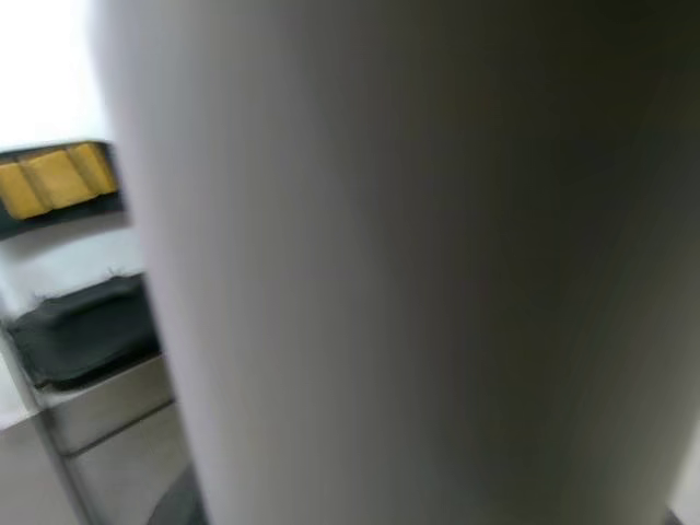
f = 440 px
(1) distance from camera to the spot at (595, 89), in inches? Just the number.
Solution: 1.3
(2) Could you estimate how far the spot at (374, 25) is from the camera, in inches? Just the number.
Solution: 1.3
(3) please estimate depth for the spot at (613, 448)
Report lengths in inches. Just the number.
Solution: 1.9
(4) Tell me the distance between the camera and the spot at (27, 197). Report lengths in inches. Just the number.
Solution: 34.9
(5) Depth comparison between the spot at (76, 207) and the spot at (268, 165): which is farther?
Solution: spot at (76, 207)
(6) What is the distance between the camera and the spot at (293, 191), in inches? Just the number.
Solution: 1.5
(7) Q: distance between the spot at (374, 25) and the spot at (268, 165), in inches? Just the number.
Solution: 0.6
(8) Can you measure the spot at (76, 207) to the spot at (595, 89), in inches? Just the number.
Solution: 43.2
